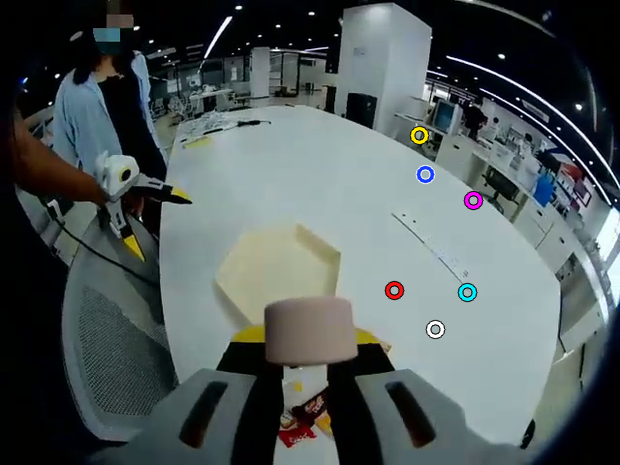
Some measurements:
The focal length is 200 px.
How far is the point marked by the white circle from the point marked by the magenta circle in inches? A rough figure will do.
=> 27 inches.
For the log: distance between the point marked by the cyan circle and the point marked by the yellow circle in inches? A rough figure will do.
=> 147 inches.
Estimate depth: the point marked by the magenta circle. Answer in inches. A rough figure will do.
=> 26 inches.
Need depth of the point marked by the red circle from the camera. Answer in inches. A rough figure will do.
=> 14 inches.
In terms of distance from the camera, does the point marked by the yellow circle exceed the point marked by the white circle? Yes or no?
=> Yes.
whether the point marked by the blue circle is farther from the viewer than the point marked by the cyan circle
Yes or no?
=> Yes.
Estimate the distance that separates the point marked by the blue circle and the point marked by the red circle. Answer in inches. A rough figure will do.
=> 25 inches.
